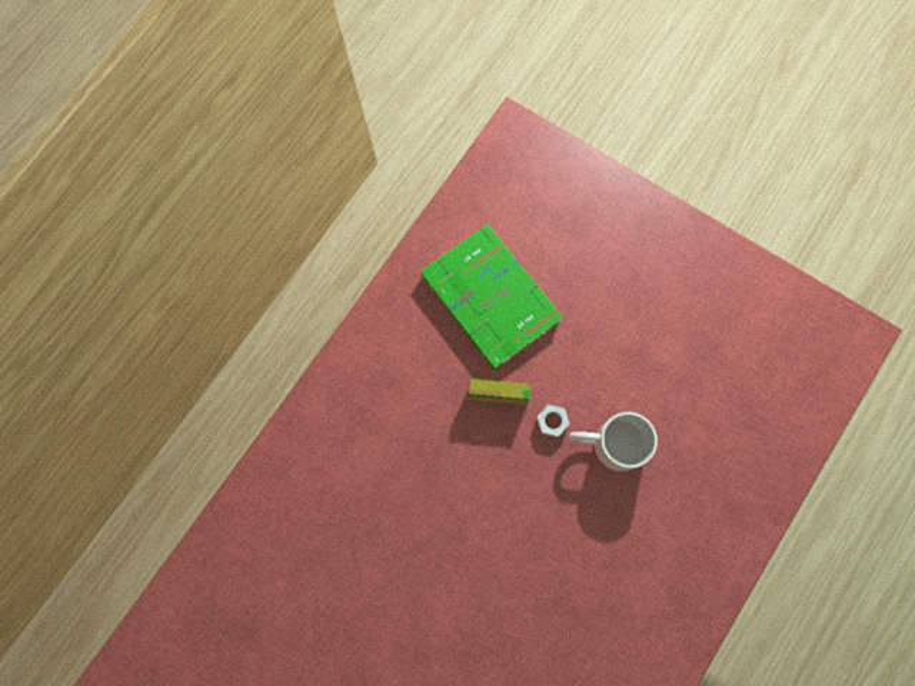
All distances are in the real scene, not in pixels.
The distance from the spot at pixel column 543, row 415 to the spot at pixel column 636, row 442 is 13.3 cm.
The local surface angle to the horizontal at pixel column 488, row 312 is 0 degrees.
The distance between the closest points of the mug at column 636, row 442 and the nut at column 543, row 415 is 1.3 cm.
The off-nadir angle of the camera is 14 degrees.
